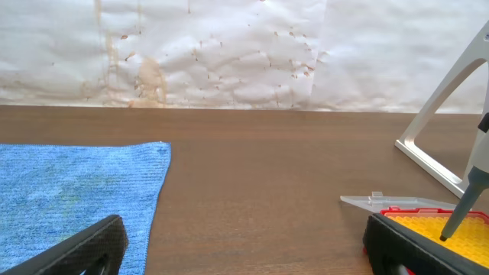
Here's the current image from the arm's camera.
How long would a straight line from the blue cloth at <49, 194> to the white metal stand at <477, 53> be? The estimated distance from the white metal stand at <477, 53> to the blue cloth at <49, 194> is 628 mm.
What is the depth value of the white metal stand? Looking through the camera, the white metal stand is about 358 mm away.
